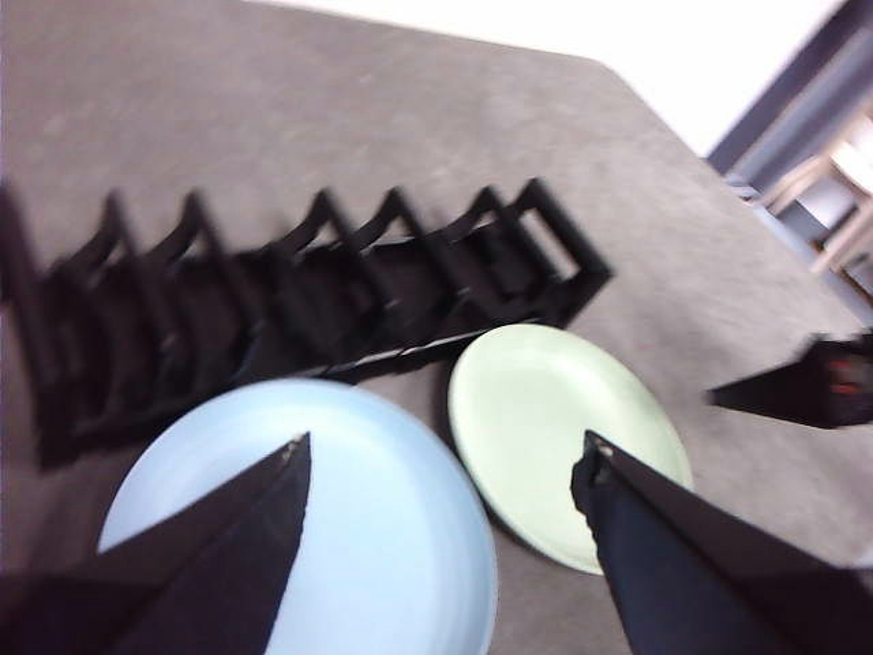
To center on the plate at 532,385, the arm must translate right.
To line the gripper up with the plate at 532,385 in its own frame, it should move 7 centimeters to the right and 14 centimeters down.
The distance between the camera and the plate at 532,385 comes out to 49 centimeters.
